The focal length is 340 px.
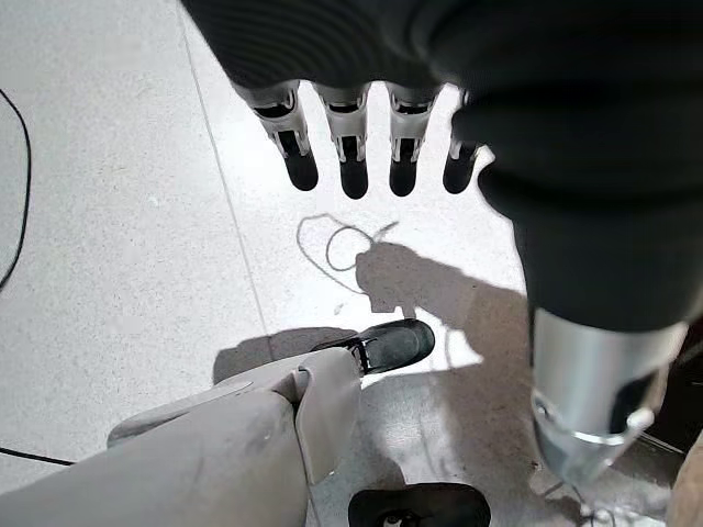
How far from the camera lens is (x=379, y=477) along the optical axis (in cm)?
49.0

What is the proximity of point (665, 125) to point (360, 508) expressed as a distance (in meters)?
0.54

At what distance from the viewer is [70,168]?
0.54 metres

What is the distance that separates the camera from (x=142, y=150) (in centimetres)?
54.2

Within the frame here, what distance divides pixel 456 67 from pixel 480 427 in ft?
1.70

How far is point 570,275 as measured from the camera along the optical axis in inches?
2.79

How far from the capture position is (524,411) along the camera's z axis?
19.31 inches

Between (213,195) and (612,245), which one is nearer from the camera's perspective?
(612,245)

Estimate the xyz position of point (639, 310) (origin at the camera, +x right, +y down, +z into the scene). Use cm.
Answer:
(5.7, 0.5, 7.0)

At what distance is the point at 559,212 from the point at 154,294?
1.865 feet

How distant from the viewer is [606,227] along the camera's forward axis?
0.06 metres

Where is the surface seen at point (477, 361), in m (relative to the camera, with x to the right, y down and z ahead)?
(0.171, 0.114, 0.500)

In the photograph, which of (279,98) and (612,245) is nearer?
(612,245)

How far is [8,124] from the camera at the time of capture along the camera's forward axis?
555 millimetres

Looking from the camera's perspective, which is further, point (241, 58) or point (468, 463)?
point (468, 463)

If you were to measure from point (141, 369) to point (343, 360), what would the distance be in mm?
363

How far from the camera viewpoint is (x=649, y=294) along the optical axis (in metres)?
0.07

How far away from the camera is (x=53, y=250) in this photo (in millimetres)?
528

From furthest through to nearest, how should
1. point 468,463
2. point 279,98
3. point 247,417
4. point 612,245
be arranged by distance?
point 468,463 > point 247,417 > point 279,98 > point 612,245

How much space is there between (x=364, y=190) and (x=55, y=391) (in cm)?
58.7

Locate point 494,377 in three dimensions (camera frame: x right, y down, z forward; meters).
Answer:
(0.195, 0.136, 0.497)

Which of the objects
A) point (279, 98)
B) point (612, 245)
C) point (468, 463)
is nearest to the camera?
point (612, 245)

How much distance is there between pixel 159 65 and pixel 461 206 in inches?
21.02
